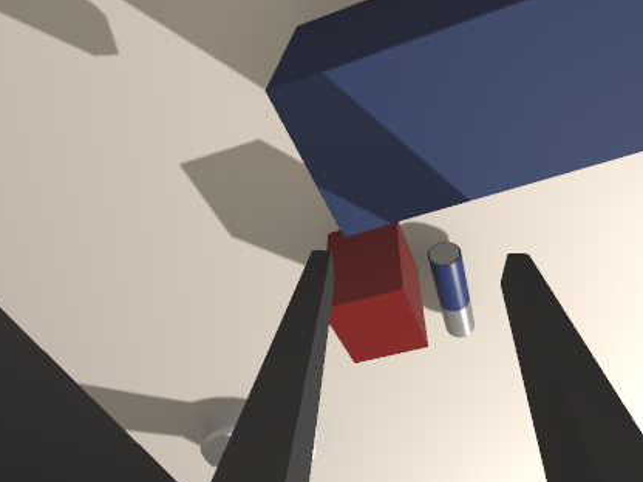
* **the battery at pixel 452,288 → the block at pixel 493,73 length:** 14.7 cm.
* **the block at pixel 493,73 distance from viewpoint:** 10.3 cm.
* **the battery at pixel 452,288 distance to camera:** 23.0 cm.
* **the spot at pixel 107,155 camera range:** 21.3 cm.
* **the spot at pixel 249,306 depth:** 28.1 cm.
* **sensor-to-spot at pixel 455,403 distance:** 34.7 cm.
